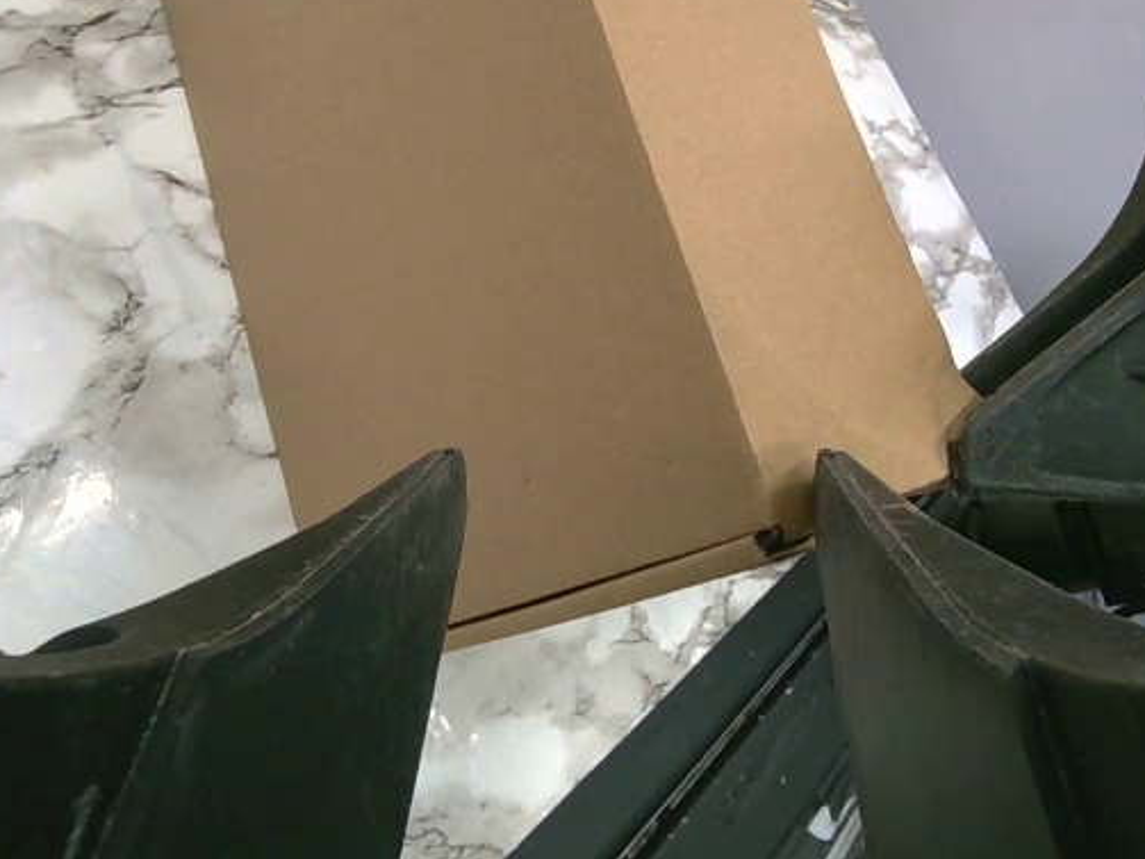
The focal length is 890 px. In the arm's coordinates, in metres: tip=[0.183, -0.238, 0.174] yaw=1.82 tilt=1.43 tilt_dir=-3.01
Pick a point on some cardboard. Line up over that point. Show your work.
Cardboard: pixel (554, 213)
Where the gripper would land: (278, 638)
Offset right in the picture ≈ -0.014 m, after correcting for the viewing angle (in raw pixels, the point is right of the landing spot)
Offset up in the picture ≈ 0.053 m
Picture right, in the arm's axes = (cos(yaw), sin(yaw)) = (cos(1.82), sin(1.82)) = (-0.247, 0.969)
Picture up, in the arm's axes = (-sin(yaw), cos(yaw)) = (-0.969, -0.247)
Move = offset right × picture right + offset up × picture up = -0.014 × (-0.247, 0.969) + 0.053 × (-0.969, -0.247) = (-0.048, -0.027) m
New position = tip + move = (0.183, -0.238) + (-0.048, -0.027) = (0.135, -0.265) m
Distance to move = √((-0.048)² + (-0.027)²) = 0.055 m
Lined up to begin with (within 0.02 m)? 0.055 ≥ 0.02, so no
